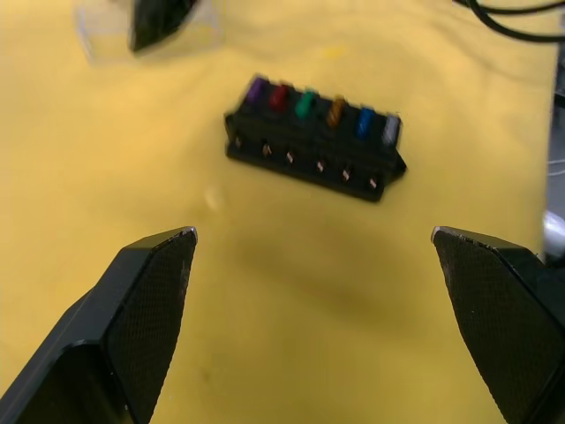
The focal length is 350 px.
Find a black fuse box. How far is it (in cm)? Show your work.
Pixel: (330, 143)
Endpoints: (234, 111), (405, 165)
Size in pixels = sqrt((405 - 234)**2 + (165 - 111)**2) = 179 px
True size ~ 10.7 cm
Distance = focal length * true size / size in pixels = 350 * 10.7 / 179 = 20.9 cm
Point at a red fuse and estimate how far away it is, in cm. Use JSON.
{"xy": [277, 102], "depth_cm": 19.5}
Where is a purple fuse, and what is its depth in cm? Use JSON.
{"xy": [253, 93], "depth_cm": 20.1}
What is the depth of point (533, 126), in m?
0.25
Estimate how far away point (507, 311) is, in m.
0.07
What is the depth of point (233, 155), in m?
0.21
